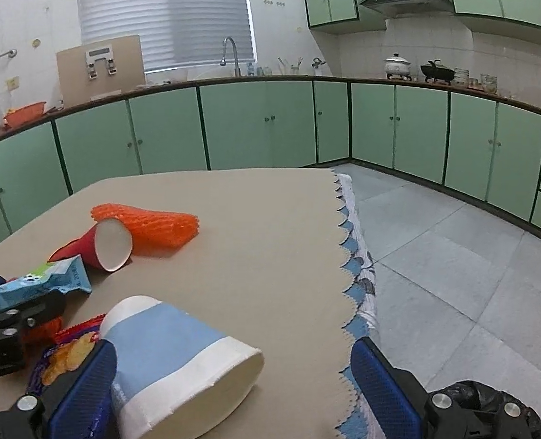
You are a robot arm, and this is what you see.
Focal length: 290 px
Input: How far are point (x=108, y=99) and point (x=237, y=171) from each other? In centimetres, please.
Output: 129.4cm
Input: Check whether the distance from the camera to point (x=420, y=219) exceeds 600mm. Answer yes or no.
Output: yes
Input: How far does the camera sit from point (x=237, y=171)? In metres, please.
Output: 0.537m
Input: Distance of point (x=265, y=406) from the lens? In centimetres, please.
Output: 13.2cm
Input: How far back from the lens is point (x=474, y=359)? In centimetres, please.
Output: 64.8cm
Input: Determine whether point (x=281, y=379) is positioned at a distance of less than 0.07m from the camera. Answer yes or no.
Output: no
